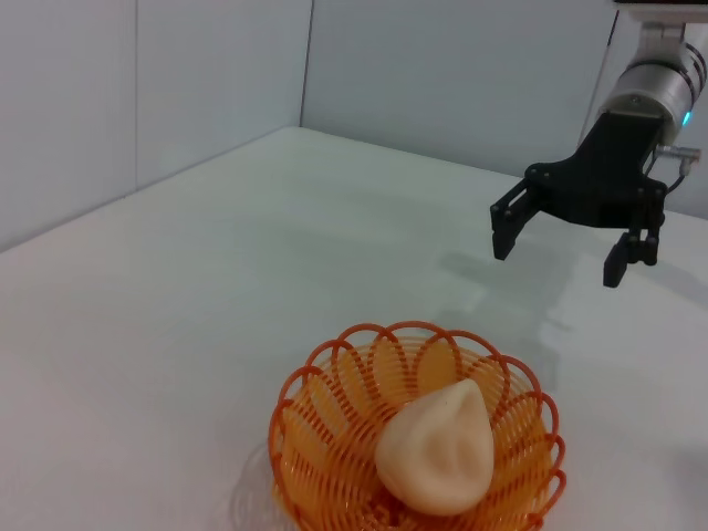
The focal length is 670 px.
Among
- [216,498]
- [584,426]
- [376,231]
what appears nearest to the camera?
[216,498]

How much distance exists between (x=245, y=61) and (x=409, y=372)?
0.501 metres

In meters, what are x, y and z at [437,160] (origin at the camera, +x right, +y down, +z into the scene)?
(0.124, -0.147, 0.922)

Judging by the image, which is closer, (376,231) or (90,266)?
(90,266)

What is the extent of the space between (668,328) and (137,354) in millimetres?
440

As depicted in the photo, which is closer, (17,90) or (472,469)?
(472,469)

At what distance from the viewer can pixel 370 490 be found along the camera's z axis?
0.356m

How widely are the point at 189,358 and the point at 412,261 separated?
251 millimetres

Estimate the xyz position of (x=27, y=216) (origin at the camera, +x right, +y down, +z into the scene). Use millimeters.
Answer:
(-252, -41, 536)

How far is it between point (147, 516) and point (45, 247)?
28.2 centimetres

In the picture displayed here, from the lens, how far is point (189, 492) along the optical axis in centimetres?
34.6

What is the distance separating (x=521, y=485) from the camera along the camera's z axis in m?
0.355

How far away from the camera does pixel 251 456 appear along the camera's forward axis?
37.4 cm

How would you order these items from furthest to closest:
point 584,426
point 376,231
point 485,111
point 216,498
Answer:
point 485,111
point 376,231
point 584,426
point 216,498

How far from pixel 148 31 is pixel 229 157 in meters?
0.202

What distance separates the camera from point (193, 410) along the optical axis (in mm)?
397

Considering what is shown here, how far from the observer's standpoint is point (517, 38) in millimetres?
856

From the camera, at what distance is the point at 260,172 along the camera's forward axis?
765mm

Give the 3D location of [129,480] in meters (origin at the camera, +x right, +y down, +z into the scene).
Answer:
(-0.110, 0.108, 0.346)

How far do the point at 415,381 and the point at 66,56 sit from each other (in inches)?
14.42

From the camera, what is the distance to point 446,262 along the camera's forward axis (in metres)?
0.629

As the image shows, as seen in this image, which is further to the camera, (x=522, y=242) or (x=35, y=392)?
(x=522, y=242)

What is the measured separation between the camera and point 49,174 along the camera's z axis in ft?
1.789
